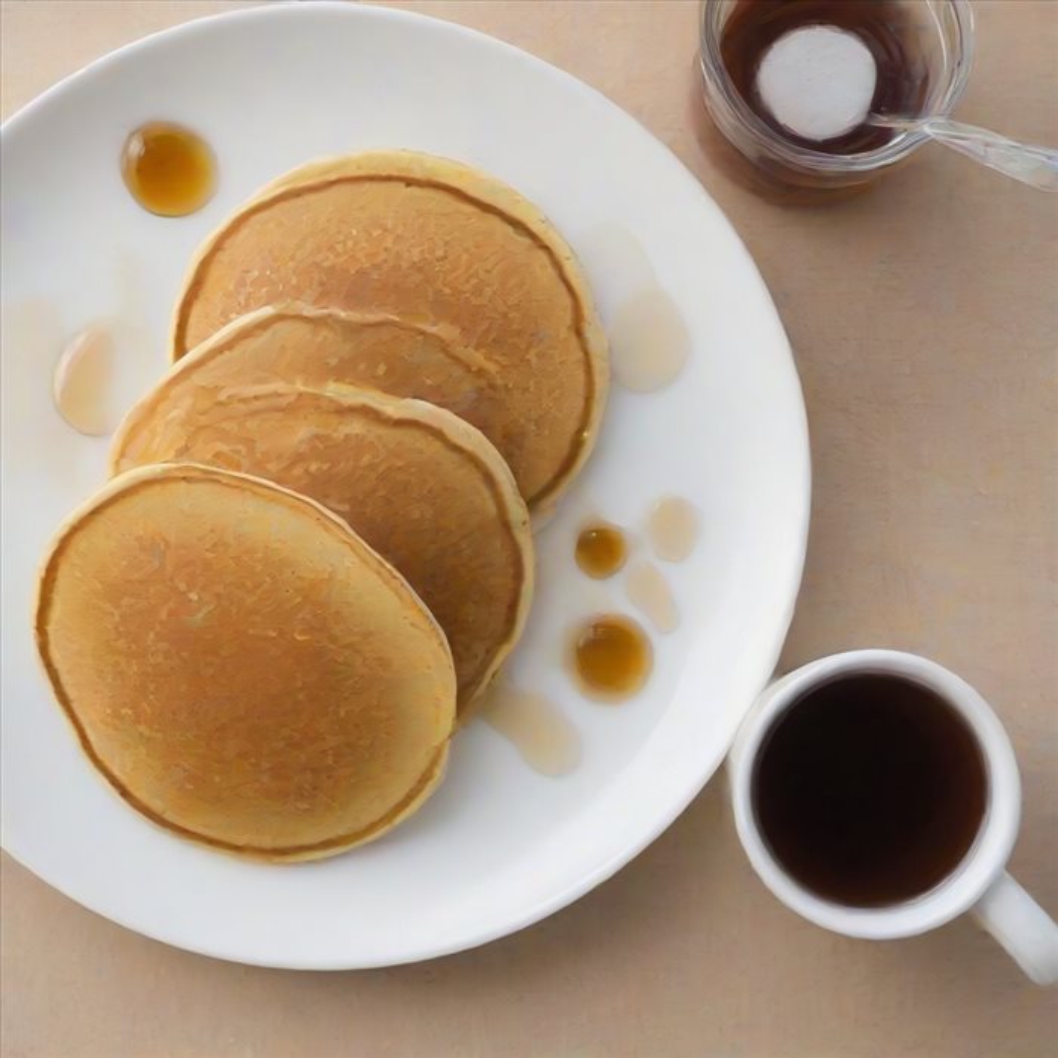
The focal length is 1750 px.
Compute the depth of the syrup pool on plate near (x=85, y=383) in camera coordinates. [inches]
around 18.9in
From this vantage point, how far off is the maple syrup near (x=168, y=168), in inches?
around 18.8in
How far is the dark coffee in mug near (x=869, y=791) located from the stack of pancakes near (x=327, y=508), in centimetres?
around 15.8cm
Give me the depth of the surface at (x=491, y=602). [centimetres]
around 46.2cm
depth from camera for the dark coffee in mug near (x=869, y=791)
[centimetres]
around 45.4cm
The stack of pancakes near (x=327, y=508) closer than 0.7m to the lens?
yes
